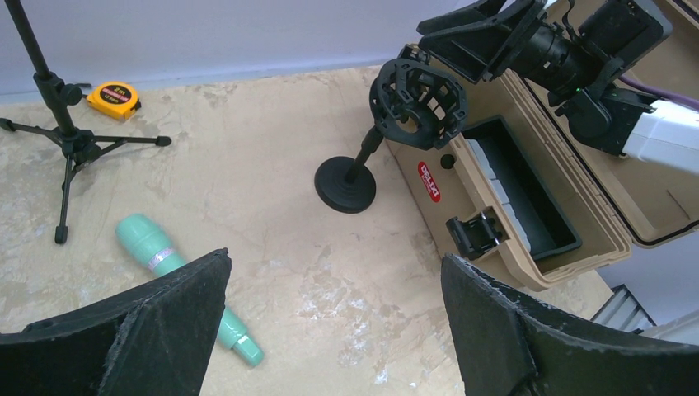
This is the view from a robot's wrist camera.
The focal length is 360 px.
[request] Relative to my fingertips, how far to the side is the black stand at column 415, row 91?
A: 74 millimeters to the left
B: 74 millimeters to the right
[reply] B: 74 millimeters to the right
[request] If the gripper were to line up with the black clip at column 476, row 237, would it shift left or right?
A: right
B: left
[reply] A: right
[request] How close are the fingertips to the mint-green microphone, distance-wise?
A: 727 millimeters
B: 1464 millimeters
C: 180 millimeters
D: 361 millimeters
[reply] D: 361 millimeters
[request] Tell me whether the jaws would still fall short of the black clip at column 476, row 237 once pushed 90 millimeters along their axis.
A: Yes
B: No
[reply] A: Yes
